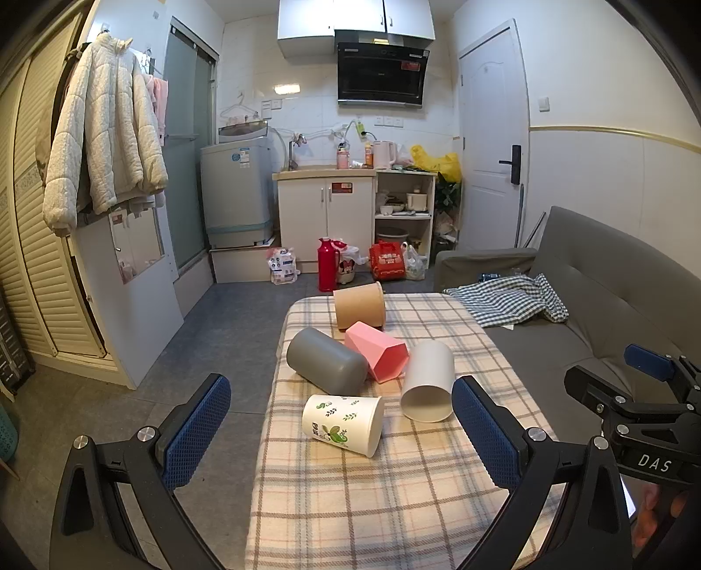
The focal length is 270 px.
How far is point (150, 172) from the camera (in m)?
0.758
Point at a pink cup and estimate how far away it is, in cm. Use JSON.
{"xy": [377, 350], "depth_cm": 37.0}
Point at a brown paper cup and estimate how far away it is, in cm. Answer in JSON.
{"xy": [359, 305], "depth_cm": 47.4}
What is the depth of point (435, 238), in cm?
225.0
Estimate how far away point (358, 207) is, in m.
1.899
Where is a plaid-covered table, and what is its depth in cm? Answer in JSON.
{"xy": [350, 504], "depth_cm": 22.2}
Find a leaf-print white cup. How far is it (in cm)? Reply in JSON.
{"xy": [343, 424], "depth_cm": 26.0}
